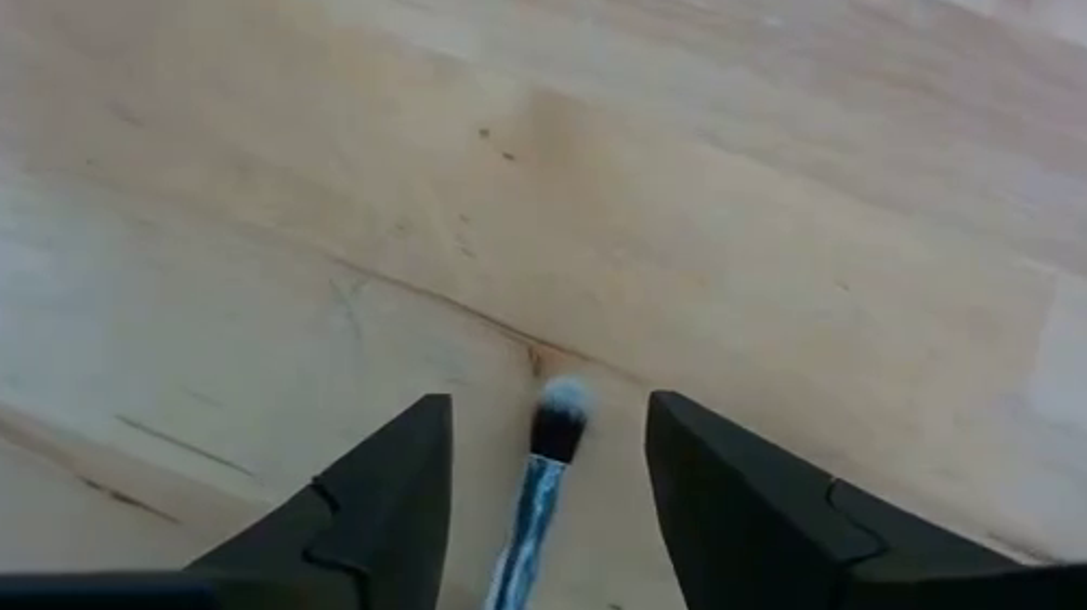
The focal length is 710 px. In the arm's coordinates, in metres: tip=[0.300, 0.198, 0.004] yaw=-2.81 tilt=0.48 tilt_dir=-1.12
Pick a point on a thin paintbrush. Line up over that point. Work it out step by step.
Thin paintbrush: at (535, 505)
Going straight down, the gripper lands at: (563, 421)
Gap right in the image ~ -0.005 m
Gap up in the image ~ -0.014 m
Image right, in the arm's axes = (cos(yaw), sin(yaw)) = (cos(-2.81), sin(-2.81)) = (-0.946, -0.326)
Image up, in the arm's axes = (-sin(yaw), cos(yaw)) = (0.326, -0.946)
Move = gap right * image right + gap up * image up = -0.005 * (-0.946, -0.326) + (-0.014) * (0.326, -0.946) = (0.000, 0.015) m
Goal = tip + move = (0.300, 0.198) + (0.000, 0.015) = (0.300, 0.213) m
Length of the move = sqrt(0.000**2 + 0.015**2) = 0.015 m
Lined up to begin with (within 0.02 m)? 0.015 < 0.02, so yes
